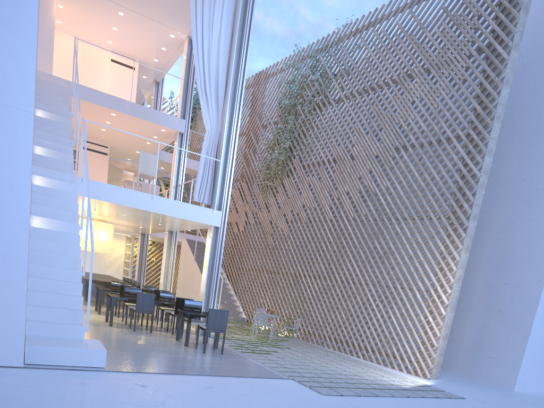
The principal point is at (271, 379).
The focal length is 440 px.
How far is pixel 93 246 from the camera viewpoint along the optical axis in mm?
3020

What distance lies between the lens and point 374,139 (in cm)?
525

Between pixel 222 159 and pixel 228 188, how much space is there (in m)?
0.30

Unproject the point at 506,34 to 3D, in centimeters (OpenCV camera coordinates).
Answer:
(218, -321, 406)

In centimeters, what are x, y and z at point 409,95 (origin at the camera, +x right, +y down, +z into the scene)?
(153, -315, 484)

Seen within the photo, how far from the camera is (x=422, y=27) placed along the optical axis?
15.4 ft

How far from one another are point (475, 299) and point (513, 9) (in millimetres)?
2747

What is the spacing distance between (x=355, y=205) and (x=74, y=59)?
3.82m

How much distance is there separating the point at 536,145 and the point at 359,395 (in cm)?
372

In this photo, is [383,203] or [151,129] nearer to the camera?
[383,203]

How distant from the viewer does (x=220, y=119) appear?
15.2 ft

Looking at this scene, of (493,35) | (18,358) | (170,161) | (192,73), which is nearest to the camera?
(18,358)

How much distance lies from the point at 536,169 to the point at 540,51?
4.21 ft

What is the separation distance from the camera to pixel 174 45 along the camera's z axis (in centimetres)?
614

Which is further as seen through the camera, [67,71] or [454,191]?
[67,71]

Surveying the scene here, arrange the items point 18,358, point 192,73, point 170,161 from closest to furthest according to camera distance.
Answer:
1. point 18,358
2. point 192,73
3. point 170,161

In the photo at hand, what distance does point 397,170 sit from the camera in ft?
16.3

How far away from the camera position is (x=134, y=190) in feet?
14.2

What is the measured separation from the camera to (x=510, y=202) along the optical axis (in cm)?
496

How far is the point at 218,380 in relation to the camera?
122 inches

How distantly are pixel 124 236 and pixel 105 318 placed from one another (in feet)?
17.9

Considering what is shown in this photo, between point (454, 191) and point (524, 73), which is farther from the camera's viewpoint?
point (524, 73)

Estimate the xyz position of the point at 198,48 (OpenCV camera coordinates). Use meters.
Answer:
(-0.73, -3.31, 4.36)
